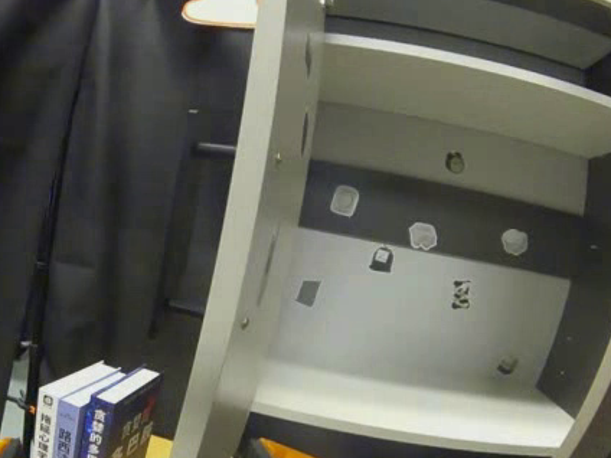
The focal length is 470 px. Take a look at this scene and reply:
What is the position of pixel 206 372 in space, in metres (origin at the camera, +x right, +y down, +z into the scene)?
(-0.045, 0.080, 0.213)

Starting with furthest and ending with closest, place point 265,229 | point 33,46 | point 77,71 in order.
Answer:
point 77,71 > point 33,46 > point 265,229

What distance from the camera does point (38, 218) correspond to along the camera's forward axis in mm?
686

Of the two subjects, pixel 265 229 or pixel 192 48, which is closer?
pixel 265 229

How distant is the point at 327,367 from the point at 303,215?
0.26 m

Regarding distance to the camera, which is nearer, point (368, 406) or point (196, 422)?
point (196, 422)

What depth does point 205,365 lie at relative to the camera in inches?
8.37

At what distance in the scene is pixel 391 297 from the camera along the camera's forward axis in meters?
0.71

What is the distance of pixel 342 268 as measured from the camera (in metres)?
0.72

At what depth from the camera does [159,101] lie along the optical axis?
79.0 cm

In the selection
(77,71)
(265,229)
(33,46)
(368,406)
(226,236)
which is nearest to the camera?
(226,236)

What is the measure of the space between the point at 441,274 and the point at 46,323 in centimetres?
71.2

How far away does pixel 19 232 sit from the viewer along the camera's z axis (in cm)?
65.4

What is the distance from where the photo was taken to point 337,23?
28.33 inches

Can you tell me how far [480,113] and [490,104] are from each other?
43 mm

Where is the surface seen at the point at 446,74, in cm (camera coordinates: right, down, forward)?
(18.5, -20.7, 52.1)

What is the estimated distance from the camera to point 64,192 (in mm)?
738

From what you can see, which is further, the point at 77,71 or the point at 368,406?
the point at 77,71

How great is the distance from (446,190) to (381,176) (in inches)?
4.26

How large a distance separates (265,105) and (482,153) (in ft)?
1.95

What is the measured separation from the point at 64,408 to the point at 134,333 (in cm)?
28.6

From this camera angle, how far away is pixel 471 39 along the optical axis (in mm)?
708

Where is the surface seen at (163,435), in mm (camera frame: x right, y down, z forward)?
(-274, 507, 865)
